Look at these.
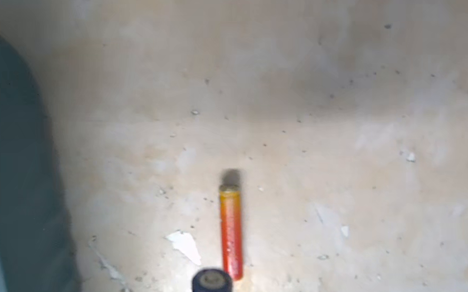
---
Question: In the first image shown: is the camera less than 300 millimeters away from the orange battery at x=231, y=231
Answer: Yes.

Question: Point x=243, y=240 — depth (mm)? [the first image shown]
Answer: 175

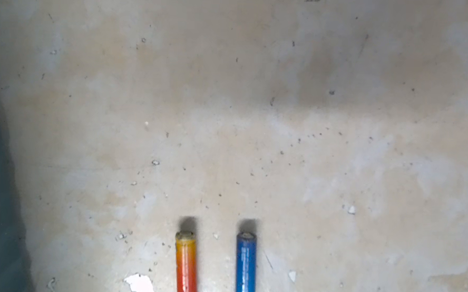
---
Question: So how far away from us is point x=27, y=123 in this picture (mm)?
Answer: 166

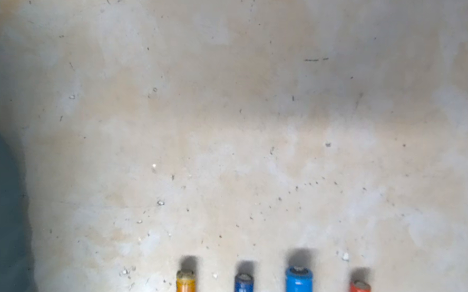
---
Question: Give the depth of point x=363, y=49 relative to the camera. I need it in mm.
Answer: 189

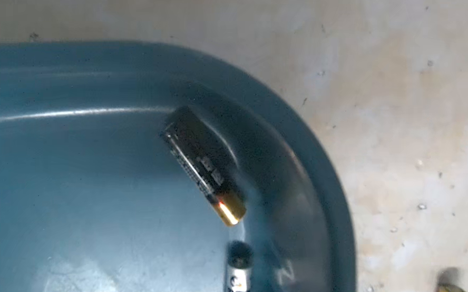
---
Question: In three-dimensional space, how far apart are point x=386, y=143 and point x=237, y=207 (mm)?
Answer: 66

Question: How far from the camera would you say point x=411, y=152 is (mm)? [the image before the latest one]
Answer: 194

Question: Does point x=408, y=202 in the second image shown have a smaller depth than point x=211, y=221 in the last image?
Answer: No.

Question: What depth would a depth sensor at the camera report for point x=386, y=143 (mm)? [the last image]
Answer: 153

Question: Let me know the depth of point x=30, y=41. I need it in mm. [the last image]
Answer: 123

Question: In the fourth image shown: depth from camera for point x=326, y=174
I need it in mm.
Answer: 82

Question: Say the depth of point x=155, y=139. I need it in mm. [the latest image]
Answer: 133

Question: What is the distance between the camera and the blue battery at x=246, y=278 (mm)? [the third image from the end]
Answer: 175

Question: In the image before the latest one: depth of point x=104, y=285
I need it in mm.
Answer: 185

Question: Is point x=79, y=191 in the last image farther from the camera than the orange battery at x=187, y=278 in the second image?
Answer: No.

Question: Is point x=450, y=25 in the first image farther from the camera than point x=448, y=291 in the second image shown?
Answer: No.

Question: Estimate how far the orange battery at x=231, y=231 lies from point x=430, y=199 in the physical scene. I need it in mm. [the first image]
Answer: 92

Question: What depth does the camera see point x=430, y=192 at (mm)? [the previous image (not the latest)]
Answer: 196

